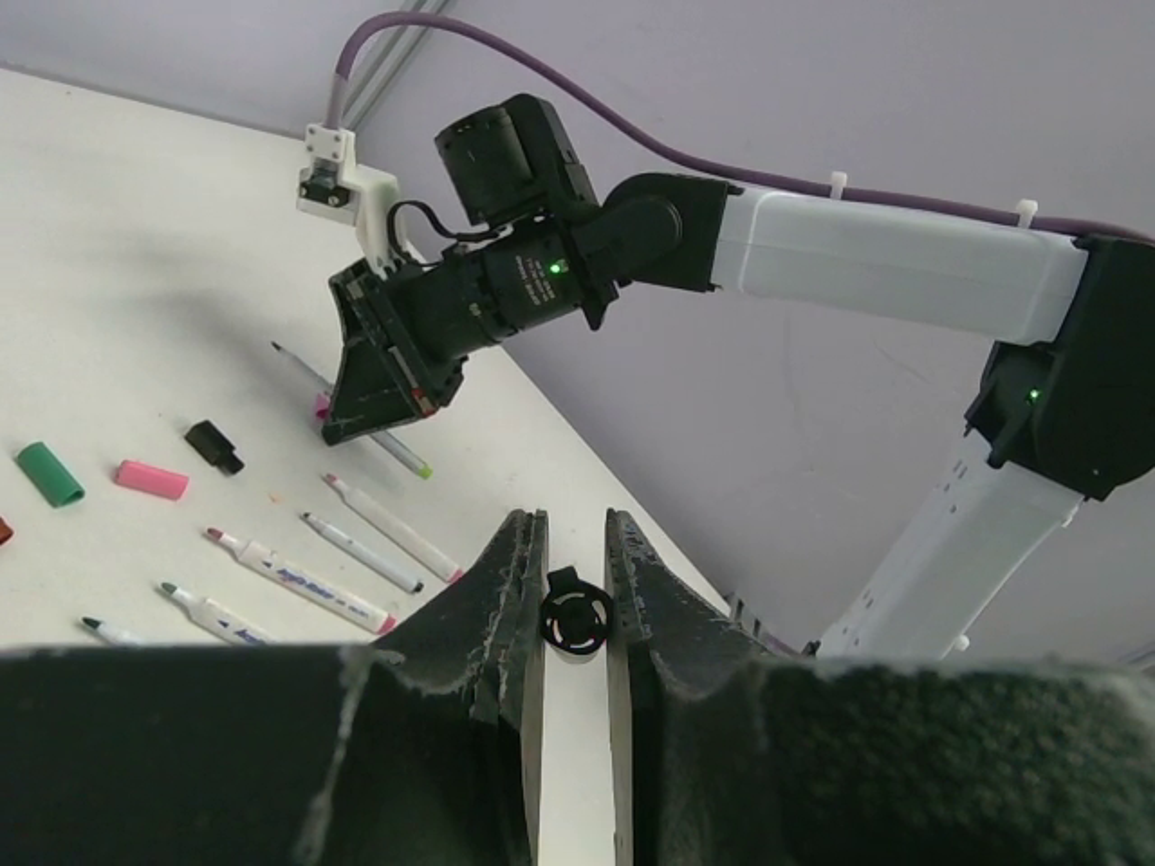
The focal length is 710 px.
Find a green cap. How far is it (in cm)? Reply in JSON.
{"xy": [47, 473], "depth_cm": 31.7}
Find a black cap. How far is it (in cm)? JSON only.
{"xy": [213, 442], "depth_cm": 39.3}
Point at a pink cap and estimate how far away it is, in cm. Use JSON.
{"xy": [152, 479], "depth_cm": 35.4}
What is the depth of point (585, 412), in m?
0.821
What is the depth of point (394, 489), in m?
0.498
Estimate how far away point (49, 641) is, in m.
0.280
